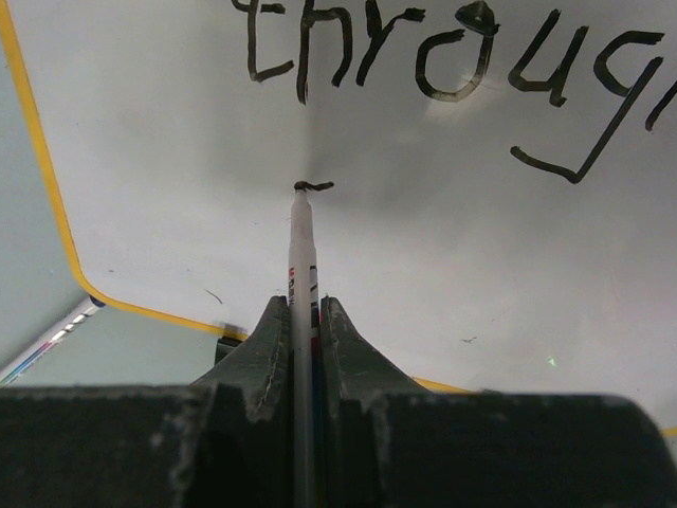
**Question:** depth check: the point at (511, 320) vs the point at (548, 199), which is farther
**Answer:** point at (511, 320)

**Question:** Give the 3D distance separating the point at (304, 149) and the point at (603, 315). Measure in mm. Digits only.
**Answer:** 151

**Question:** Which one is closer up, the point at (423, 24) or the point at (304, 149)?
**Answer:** point at (423, 24)

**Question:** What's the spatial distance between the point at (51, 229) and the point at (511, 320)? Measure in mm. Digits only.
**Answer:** 269

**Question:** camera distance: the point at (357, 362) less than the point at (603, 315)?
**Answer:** yes

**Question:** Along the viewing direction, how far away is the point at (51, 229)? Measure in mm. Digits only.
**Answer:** 272

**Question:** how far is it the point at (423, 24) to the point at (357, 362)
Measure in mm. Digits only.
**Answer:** 100

